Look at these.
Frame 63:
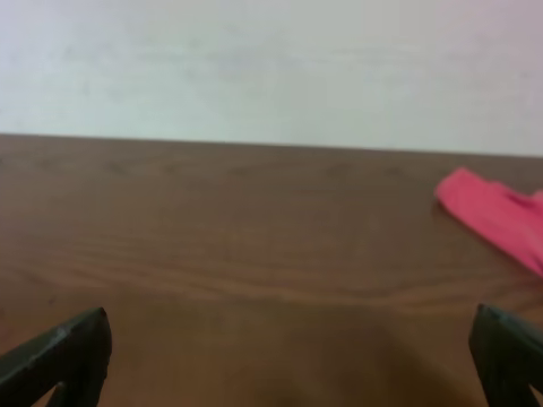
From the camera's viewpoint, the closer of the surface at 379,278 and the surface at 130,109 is the surface at 379,278.
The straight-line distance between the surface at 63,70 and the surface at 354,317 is 58.8 cm.
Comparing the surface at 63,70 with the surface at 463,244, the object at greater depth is the surface at 63,70.
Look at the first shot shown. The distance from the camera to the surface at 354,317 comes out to 30.6 cm.
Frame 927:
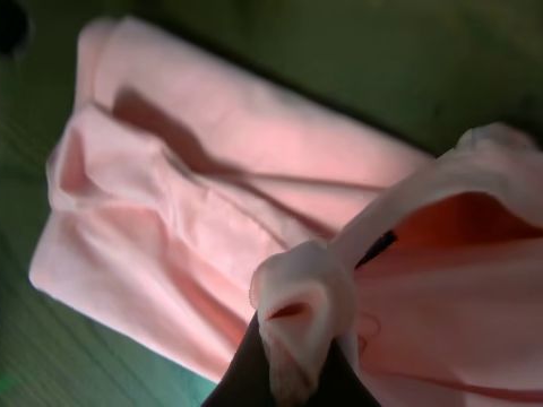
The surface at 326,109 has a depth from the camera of 18.1 cm.
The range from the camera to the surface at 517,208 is 14.6 cm.
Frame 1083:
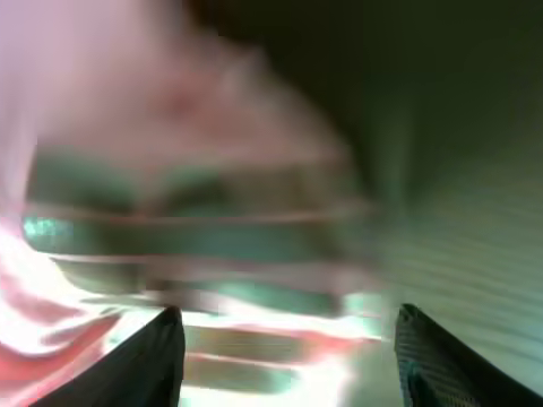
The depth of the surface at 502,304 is 12.9 cm.
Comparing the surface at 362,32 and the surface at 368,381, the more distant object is the surface at 368,381.
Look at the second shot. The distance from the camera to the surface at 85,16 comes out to 25.3 cm.
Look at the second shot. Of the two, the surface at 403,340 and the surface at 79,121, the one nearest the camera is the surface at 403,340.
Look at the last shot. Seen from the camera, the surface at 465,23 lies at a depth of 9.1 cm.
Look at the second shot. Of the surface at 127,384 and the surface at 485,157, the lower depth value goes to the surface at 485,157.
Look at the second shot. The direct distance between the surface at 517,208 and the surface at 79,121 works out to 21.2 cm.
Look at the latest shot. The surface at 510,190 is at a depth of 11.0 cm.
